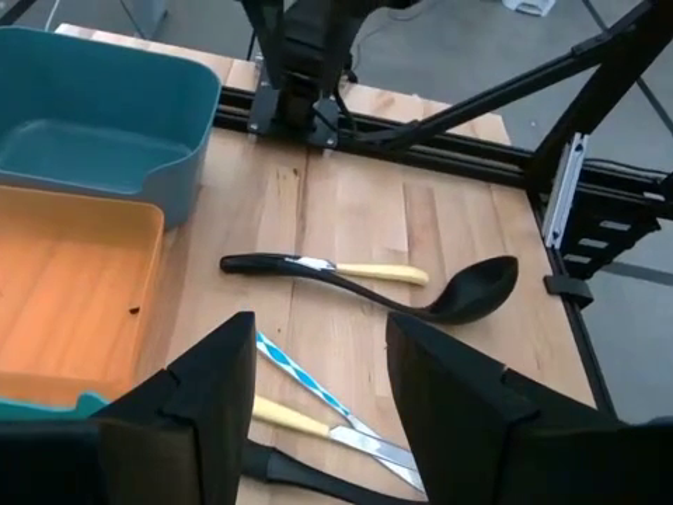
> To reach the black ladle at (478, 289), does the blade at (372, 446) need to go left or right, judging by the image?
Right.
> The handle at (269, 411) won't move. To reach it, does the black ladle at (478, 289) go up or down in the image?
Down.
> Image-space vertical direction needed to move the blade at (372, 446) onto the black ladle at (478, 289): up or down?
Up.
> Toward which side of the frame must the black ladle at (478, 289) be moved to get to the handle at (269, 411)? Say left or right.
Left.
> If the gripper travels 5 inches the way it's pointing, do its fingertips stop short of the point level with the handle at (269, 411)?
Yes.
